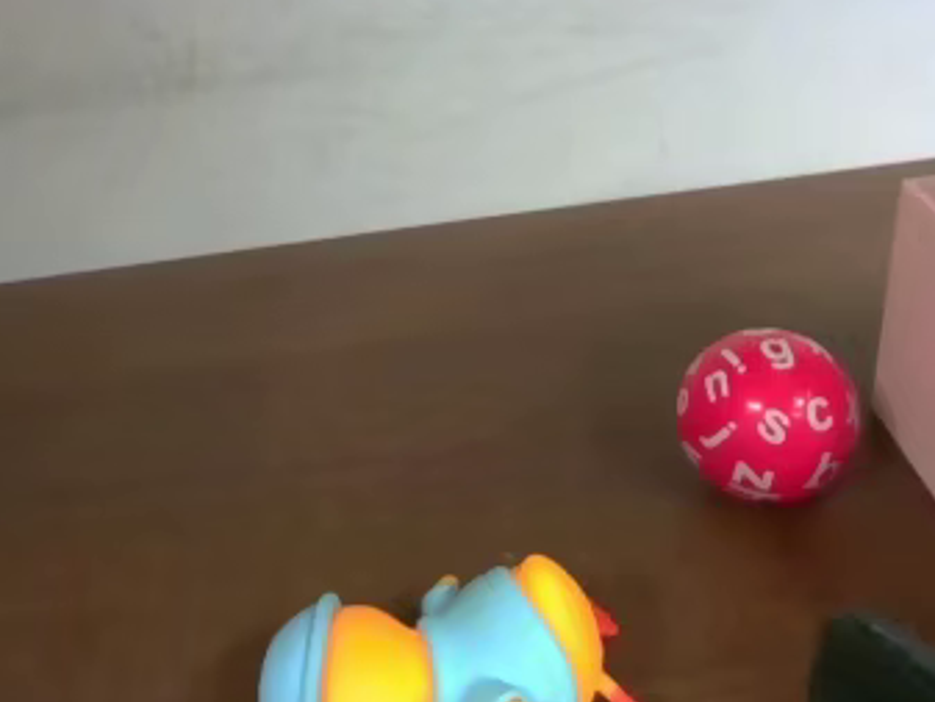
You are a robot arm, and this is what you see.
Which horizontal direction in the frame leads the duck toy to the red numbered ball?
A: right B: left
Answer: A
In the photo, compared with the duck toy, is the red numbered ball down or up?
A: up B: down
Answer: A
